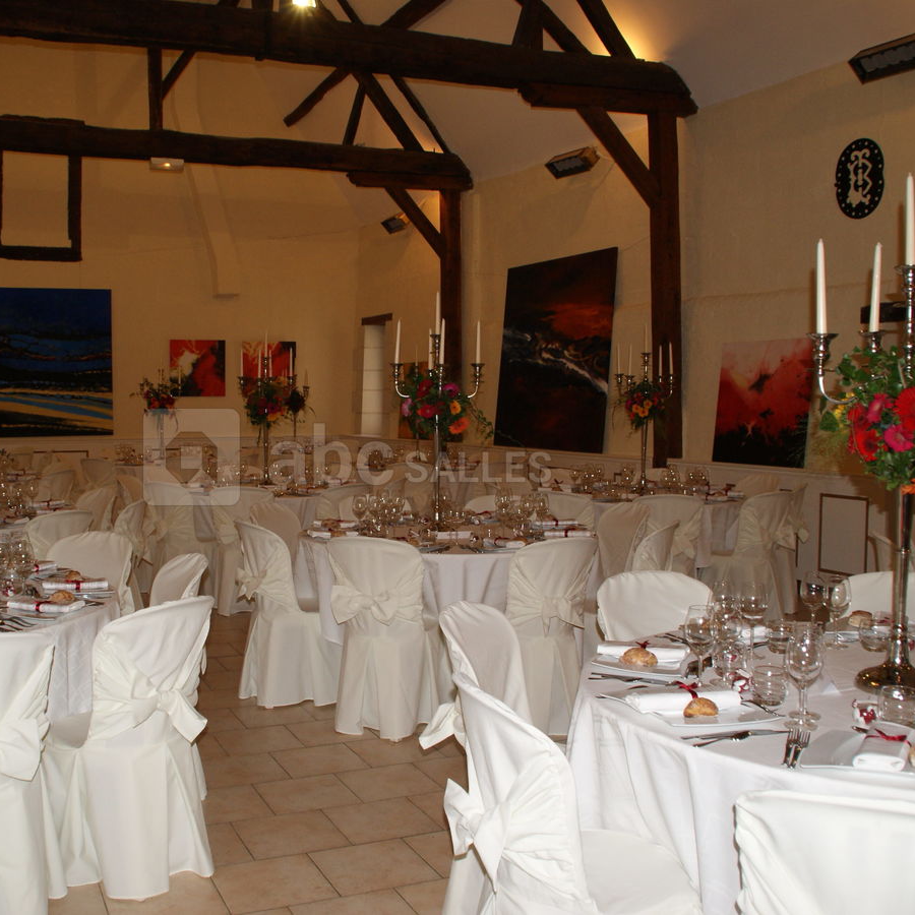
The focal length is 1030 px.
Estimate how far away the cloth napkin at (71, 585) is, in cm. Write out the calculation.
Opposite edges: (41, 584), (110, 586)
Actual size ≈ 25.2 cm
Size in pixels = √((110 − 41)² + (586 − 584)²) = 69 px
Depth = focal length × actual size ÷ size in pixels = 1030 × 25.2 ÷ 69 = 376.2 cm
